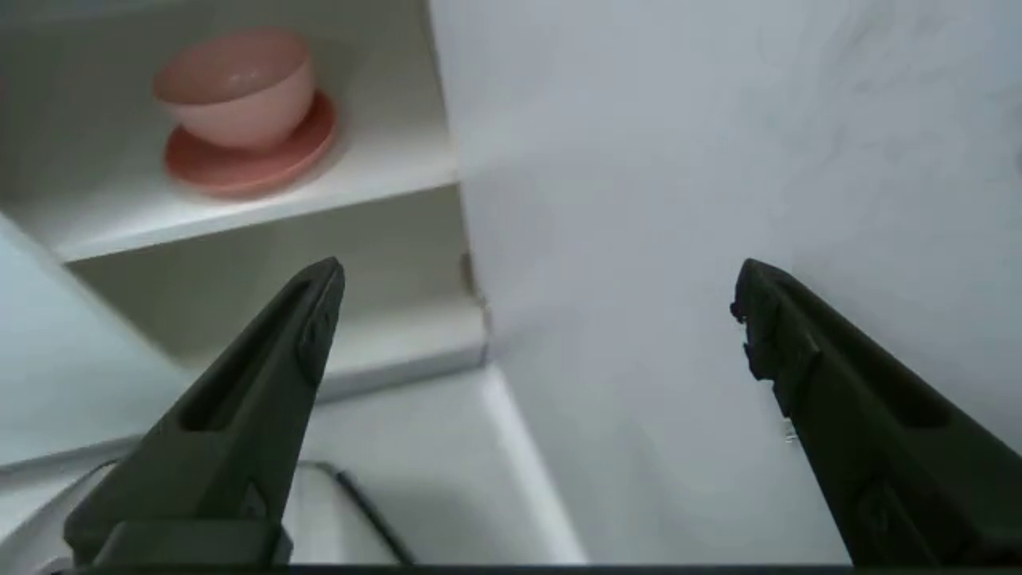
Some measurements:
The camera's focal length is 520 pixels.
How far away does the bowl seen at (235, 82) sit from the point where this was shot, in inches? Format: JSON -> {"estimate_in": 20.1}
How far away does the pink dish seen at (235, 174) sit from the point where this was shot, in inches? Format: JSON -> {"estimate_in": 17.9}
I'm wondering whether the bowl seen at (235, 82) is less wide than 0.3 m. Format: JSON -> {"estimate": true}
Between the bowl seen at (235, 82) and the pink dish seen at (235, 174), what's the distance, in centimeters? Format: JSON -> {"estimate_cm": 12.4}
